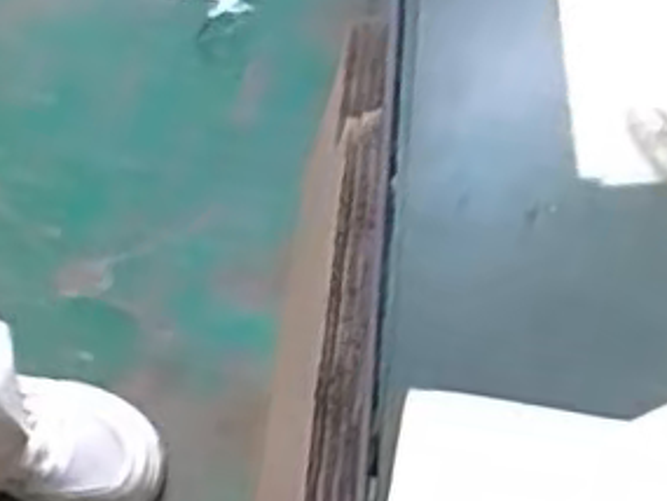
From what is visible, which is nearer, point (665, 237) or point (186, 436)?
point (665, 237)

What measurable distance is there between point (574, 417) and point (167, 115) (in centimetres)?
90.6

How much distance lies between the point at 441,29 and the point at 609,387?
0.094m

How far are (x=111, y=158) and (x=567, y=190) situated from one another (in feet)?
2.926

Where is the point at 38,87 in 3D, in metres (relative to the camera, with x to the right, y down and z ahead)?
(-0.259, -0.142, 1.181)

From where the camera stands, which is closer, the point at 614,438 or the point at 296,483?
the point at 614,438

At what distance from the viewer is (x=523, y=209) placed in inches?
11.82

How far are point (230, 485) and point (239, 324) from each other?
0.438ft

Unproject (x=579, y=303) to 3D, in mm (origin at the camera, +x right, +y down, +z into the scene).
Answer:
(55, 12, 296)

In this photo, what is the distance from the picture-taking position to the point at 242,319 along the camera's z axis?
1.094 metres

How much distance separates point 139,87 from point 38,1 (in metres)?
0.131

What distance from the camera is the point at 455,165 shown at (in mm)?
303

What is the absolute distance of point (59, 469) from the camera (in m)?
1.016

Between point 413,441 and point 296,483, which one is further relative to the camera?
point 296,483

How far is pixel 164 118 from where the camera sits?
1.162m

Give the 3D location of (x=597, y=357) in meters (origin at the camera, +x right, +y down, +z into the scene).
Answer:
(0.059, 0.024, 0.293)

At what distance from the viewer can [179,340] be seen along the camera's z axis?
1.100 meters

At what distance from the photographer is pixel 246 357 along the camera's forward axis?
1084mm

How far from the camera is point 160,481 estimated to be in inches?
41.75

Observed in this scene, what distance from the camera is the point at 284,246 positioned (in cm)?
110.0

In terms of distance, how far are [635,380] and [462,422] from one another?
40 mm
